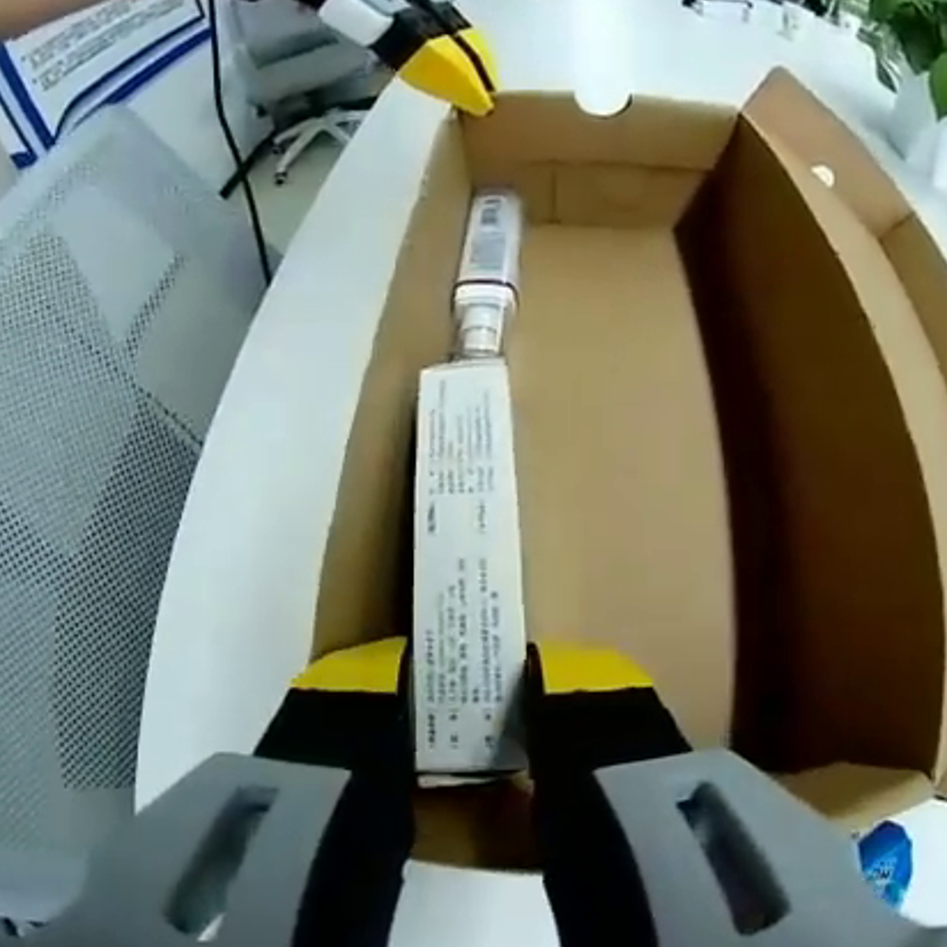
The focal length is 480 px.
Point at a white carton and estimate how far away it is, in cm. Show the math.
Location: (465, 506)
Edge pixels: (414, 567), (520, 567)
Size in pixels = 520 - 414 = 106 px
Physical size: about 2.6 cm
Depth = focal length * physical size / size in pixels = 480 * 2.6 / 106 = 11.8 cm
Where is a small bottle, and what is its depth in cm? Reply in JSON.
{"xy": [486, 288], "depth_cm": 21.2}
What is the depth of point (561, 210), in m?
0.259
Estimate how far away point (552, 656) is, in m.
0.098
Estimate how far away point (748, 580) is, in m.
0.163
